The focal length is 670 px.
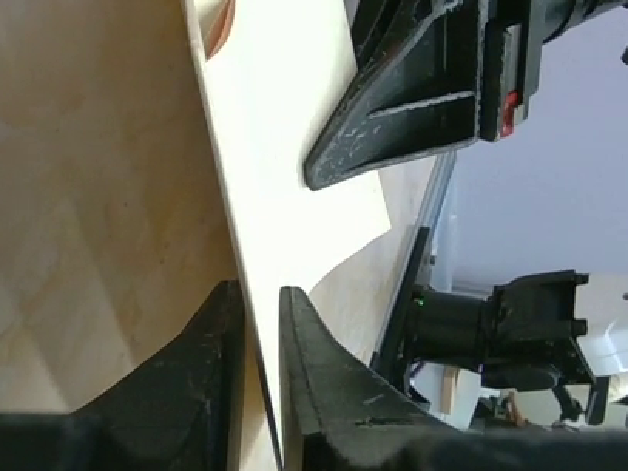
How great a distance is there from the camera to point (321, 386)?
89 mm

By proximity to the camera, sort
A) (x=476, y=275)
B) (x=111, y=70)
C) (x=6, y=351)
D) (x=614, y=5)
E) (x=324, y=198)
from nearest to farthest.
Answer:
(x=6, y=351) < (x=111, y=70) < (x=324, y=198) < (x=614, y=5) < (x=476, y=275)

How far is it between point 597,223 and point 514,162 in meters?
0.13

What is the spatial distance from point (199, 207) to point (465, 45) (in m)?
0.14

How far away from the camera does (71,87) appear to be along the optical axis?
140 millimetres

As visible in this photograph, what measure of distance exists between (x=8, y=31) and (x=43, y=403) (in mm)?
80

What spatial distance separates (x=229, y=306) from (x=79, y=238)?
0.153ft

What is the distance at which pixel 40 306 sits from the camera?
140mm

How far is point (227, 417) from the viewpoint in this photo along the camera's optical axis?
0.362 feet

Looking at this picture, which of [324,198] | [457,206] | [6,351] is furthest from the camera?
[457,206]

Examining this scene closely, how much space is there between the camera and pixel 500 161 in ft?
2.73

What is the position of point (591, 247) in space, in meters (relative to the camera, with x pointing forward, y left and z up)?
(0.876, -0.350, -0.015)

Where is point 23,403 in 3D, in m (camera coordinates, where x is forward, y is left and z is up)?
(0.139, 0.062, -0.036)

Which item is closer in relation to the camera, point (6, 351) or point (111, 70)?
point (6, 351)

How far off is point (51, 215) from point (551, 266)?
33.69 inches

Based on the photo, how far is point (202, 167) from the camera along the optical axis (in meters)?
0.20

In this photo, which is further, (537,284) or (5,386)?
(537,284)

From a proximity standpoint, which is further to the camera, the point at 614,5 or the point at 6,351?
the point at 614,5

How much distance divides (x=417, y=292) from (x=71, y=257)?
465 mm

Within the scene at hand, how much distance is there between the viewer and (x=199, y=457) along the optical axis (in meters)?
0.07

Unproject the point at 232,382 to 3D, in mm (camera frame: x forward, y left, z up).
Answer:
(117, 15, -26)

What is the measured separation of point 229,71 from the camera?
0.664 ft

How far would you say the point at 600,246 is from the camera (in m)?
0.87
